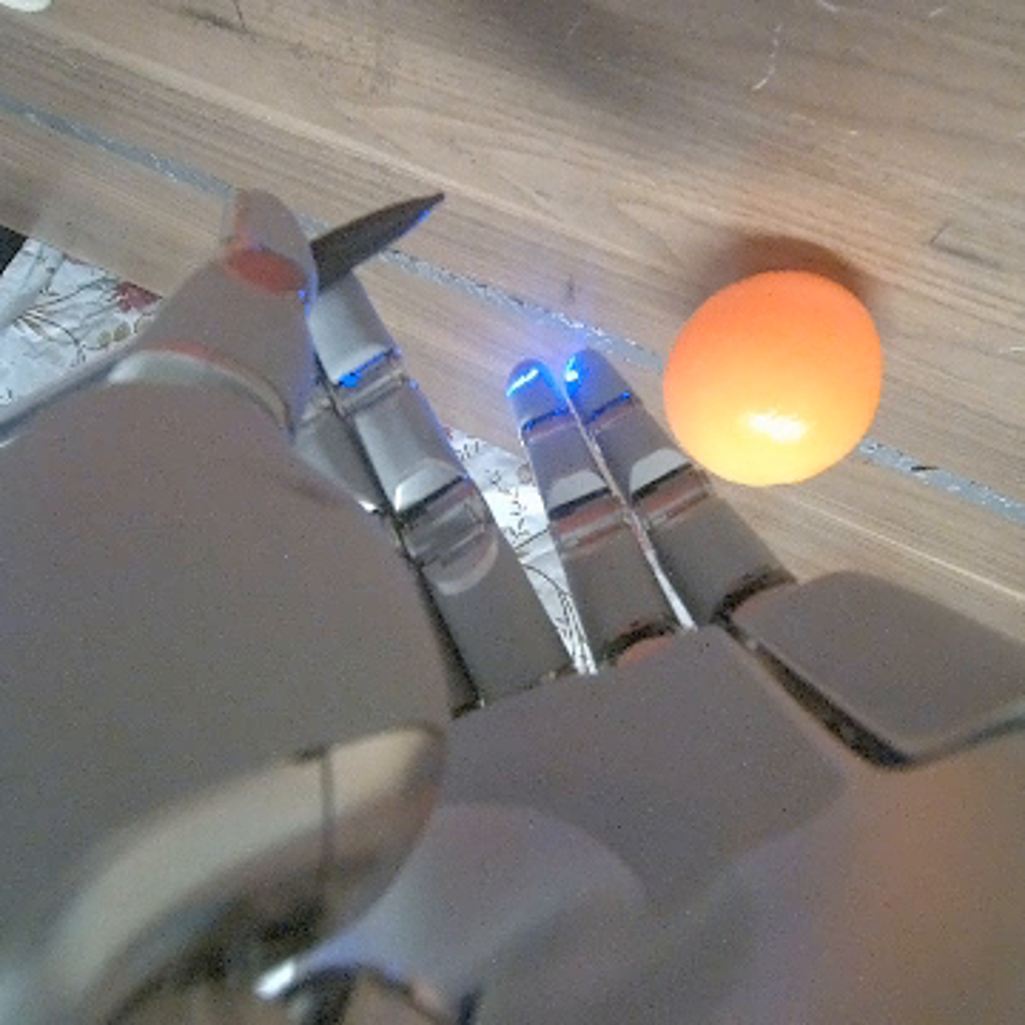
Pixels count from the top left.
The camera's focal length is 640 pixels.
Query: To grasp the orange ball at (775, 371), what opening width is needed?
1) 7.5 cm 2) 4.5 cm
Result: 1
